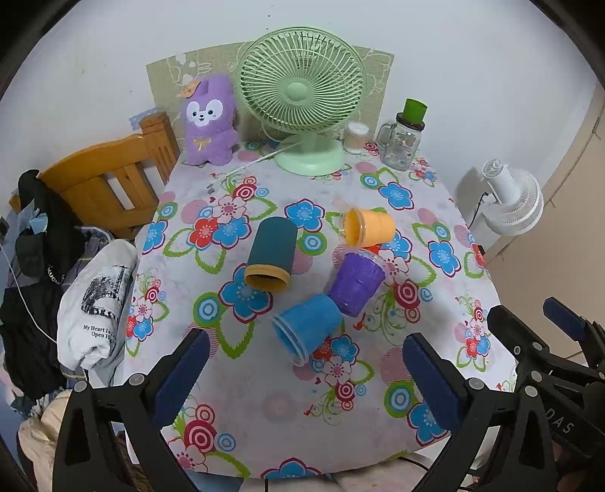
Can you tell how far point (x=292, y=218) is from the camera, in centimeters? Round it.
About 43 cm

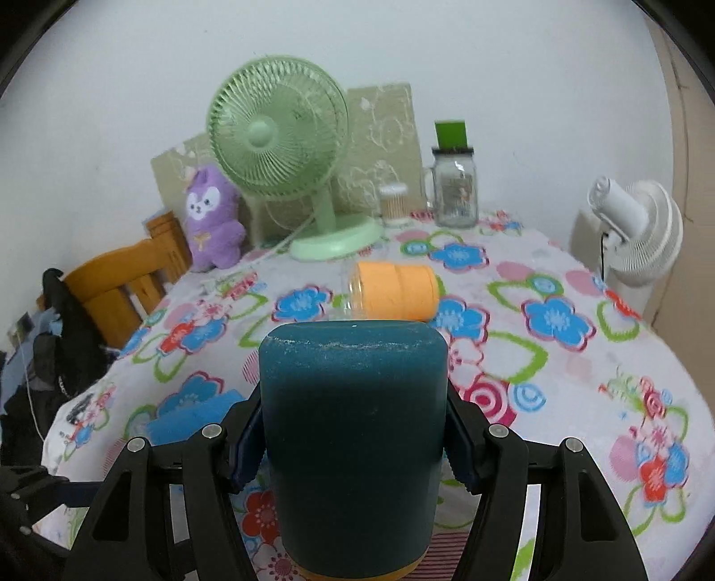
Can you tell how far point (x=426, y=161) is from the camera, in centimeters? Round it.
About 50 cm

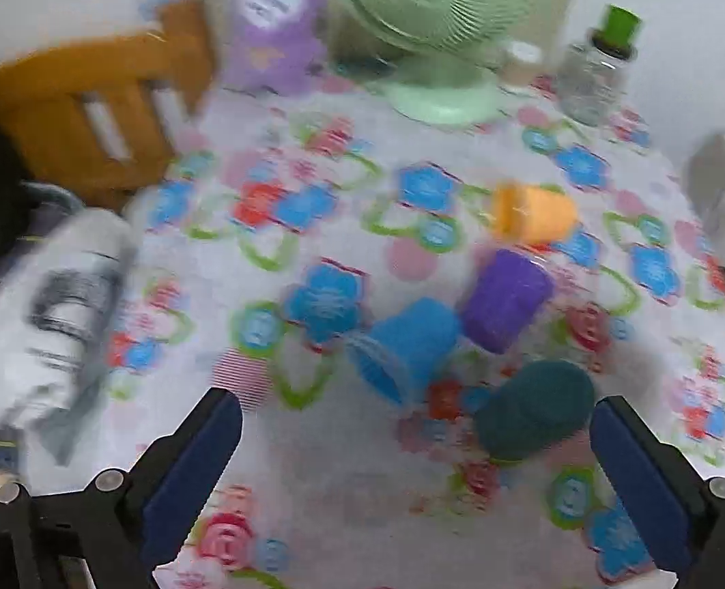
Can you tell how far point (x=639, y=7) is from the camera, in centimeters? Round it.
About 45 cm

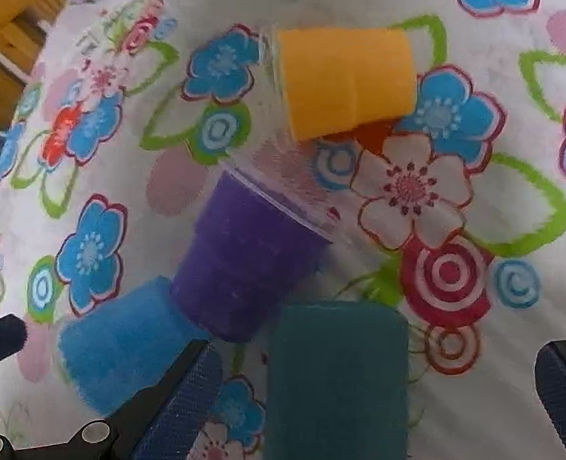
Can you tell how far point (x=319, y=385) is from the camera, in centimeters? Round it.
About 16 cm

